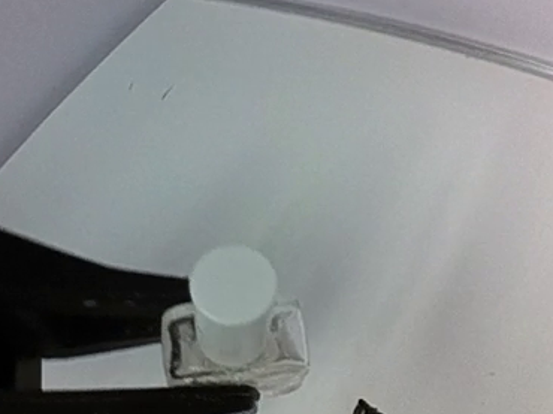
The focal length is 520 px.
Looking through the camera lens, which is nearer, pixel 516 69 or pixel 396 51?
pixel 516 69

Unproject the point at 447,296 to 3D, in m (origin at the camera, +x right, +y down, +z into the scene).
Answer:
(0.143, 0.075, 0.411)

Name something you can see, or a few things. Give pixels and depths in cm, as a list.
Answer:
- cap (232, 301): 9.8 cm

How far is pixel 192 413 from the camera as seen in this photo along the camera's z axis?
4.48 inches

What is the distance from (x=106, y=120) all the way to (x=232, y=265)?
580mm

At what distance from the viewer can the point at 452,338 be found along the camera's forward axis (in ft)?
1.282

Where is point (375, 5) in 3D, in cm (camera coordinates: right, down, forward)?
(13.0, -25.4, 61.4)

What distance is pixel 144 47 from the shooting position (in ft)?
2.306

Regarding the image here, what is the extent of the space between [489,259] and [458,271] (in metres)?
0.030

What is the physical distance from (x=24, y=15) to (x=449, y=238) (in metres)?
0.580

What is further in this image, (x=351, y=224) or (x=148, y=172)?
(x=148, y=172)

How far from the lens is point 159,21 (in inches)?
28.90

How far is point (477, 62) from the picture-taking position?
550 millimetres

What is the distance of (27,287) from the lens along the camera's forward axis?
4.56 inches

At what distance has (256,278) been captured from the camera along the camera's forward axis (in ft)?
0.323

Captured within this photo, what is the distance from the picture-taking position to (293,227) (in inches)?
18.92

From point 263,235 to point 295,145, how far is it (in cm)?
10.9

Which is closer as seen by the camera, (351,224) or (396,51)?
(351,224)
